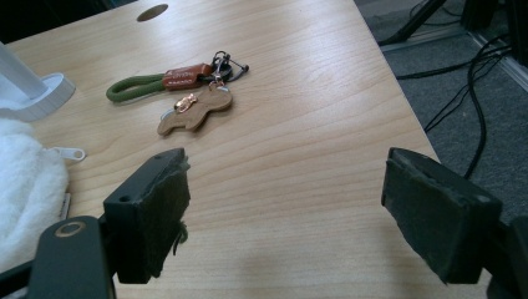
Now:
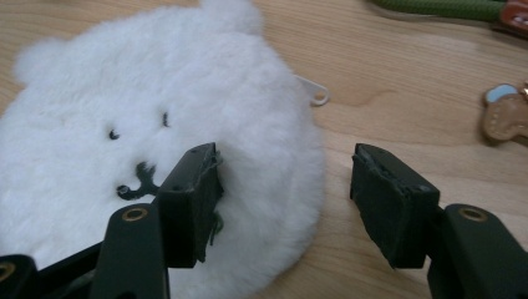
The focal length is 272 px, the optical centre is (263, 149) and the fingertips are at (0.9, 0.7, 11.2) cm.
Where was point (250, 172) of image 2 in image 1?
out of view
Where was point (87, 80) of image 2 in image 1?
out of view
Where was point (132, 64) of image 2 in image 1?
out of view
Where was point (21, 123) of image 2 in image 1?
out of view
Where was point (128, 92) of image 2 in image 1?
out of view
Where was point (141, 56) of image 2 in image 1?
out of view
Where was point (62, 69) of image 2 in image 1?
out of view
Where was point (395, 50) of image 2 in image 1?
[125, 117]
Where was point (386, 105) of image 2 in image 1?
[118, 143]
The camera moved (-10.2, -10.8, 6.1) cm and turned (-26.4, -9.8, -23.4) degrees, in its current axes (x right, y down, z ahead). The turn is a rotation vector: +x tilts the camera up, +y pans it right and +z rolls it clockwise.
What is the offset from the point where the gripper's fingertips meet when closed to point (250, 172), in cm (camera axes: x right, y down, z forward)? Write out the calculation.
Match in image 1: out of view, so can't triangulate
Depth by eye ≈ 9.3 cm
Right of the camera = (x - centre x) · depth / focal length = (250 - 263) · 9.3 / 272 = -0.4 cm
Down from the camera = (y - centre y) · depth / focal length = (172 - 149) · 9.3 / 272 = 0.8 cm
Offset = (right, down, depth) - fingertips = (-0.4, 0.8, 9.3) - (0.9, 0.7, 11.2) = (-1.3, 0.1, -1.9) cm
If I closed now, would that point be between the fingertips? yes
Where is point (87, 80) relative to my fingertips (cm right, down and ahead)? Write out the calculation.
Match in image 1: out of view, so can't triangulate
Depth by eye ≈ 11.1 cm
Right of the camera = (x - centre x) · depth / focal length = (87 - 263) · 11.1 / 272 = -7.2 cm
Down from the camera = (y - centre y) · depth / focal length = (80 - 149) · 11.1 / 272 = -2.8 cm
Offset = (right, down, depth) - fingertips = (-7.2, -2.8, 11.1) - (0.9, 0.7, 11.2) = (-8.1, -3.5, -0.1) cm
If I closed now, would that point be between the fingertips? no
